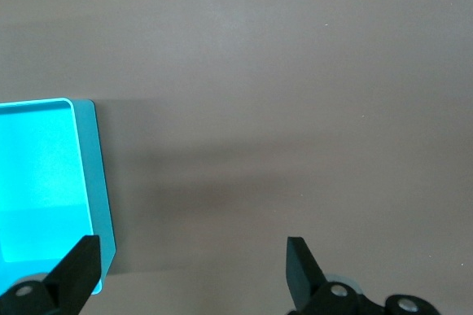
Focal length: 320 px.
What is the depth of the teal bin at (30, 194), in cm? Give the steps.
Real size ~ 32.6 cm
Opposite edges: (19, 102), (34, 274)
Size in pixels = sqrt((34 - 19)**2 + (274 - 102)**2) = 173 px
Depth = focal length * real size / size in pixels = 320 * 32.6 / 173 = 60.3 cm
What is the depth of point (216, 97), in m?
0.561
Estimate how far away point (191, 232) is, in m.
0.604
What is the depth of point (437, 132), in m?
0.567
